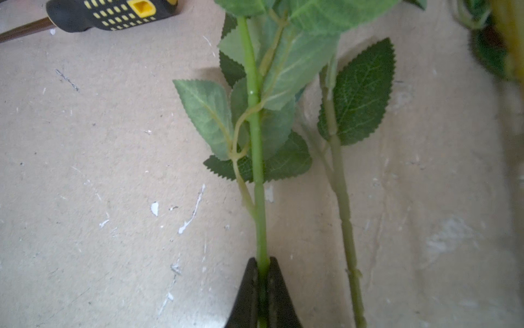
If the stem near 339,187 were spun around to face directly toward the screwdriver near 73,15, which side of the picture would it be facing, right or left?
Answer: left
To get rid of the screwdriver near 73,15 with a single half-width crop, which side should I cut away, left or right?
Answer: left
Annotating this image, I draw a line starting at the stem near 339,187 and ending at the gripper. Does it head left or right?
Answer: left
